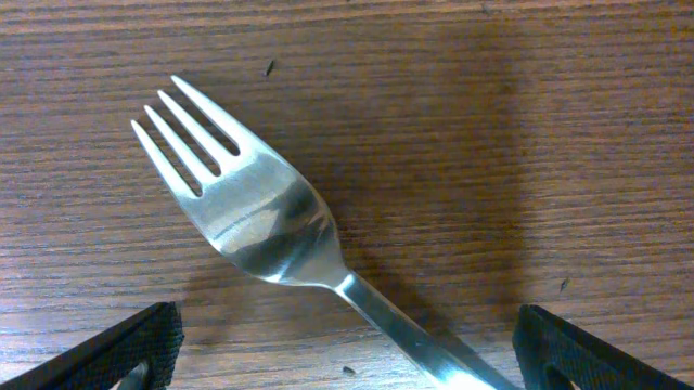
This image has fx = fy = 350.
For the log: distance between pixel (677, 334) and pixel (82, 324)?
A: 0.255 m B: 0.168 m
B

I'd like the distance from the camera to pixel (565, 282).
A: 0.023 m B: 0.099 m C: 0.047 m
B

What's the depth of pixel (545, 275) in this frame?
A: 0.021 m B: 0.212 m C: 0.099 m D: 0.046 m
C

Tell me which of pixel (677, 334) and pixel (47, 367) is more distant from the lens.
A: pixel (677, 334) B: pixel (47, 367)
A

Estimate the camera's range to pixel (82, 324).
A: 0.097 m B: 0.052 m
A

